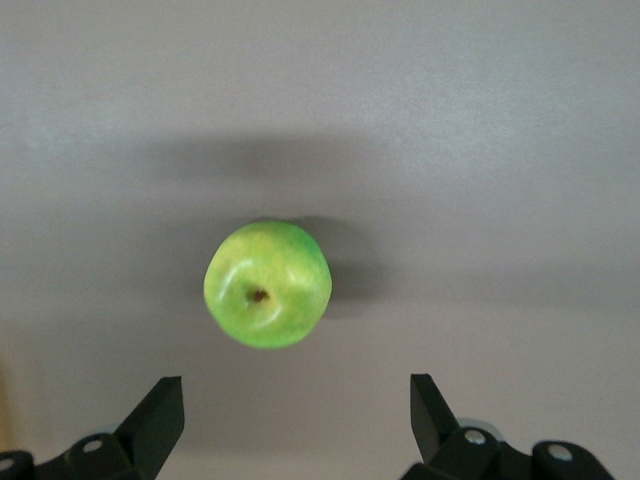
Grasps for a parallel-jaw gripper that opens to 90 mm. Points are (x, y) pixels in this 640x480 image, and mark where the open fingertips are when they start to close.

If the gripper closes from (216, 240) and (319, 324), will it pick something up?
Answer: Yes

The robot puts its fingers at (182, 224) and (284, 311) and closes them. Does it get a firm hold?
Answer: No

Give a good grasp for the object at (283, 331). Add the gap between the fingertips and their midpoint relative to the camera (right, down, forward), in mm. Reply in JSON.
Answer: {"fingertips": [[214, 244], [329, 314]], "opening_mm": 90, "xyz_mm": [-33, 25, 259]}

